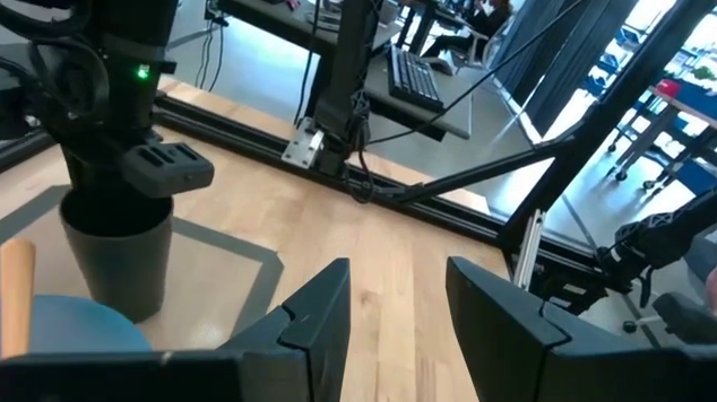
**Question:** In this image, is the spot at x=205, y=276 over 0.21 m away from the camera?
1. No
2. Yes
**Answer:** 2. Yes

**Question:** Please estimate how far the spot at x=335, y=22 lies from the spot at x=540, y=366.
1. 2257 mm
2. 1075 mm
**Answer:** 2. 1075 mm

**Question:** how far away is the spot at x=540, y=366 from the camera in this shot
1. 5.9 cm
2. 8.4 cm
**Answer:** 1. 5.9 cm

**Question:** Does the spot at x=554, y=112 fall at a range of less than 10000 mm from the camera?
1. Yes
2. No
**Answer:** 1. Yes

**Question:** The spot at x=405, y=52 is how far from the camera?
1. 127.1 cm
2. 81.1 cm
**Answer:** 1. 127.1 cm

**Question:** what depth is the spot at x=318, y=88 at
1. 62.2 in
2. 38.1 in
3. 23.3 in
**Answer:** 2. 38.1 in

